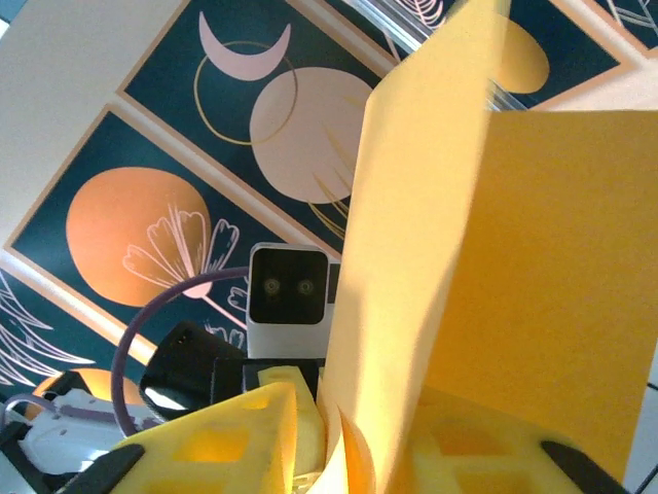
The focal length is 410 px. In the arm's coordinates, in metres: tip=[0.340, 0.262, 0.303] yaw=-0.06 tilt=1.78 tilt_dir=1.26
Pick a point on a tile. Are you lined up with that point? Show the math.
Tile: at (643, 467)
Spot straight below the gripper: (349, 410)
Offset right in the image ≈ 0.027 m
Offset up in the image ≈ 0.201 m, ignoring height (the point only appears below the landing spot because of the viewpoint)
Image right, in the arm's axes = (cos(yaw), sin(yaw)) = (cos(-0.06), sin(-0.06)) = (0.998, -0.060)
Image up, in the arm's axes = (-sin(yaw), cos(yaw)) = (0.060, 0.998)
Move = offset right * image right + offset up * image up = 0.027 * (0.998, -0.060) + 0.201 * (0.060, 0.998) = (0.039, 0.199) m
New position = tip + move = (0.340, 0.262) + (0.039, 0.199) = (0.379, 0.461) m
Distance to move = sqrt(0.039^2 + 0.199^2) = 0.203 m
Lined up (within 0.02 m)? 0.203 >= 0.02, so no
